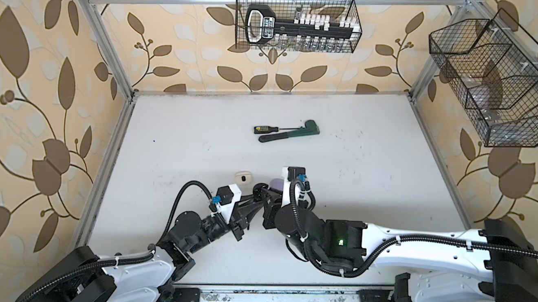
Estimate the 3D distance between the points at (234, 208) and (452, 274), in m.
0.428
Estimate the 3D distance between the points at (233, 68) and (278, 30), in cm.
35.0
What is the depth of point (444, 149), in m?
1.084
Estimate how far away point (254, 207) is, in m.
0.724
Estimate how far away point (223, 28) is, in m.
1.028
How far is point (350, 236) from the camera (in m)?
0.537
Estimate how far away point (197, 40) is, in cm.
107.2
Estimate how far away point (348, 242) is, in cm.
53.1
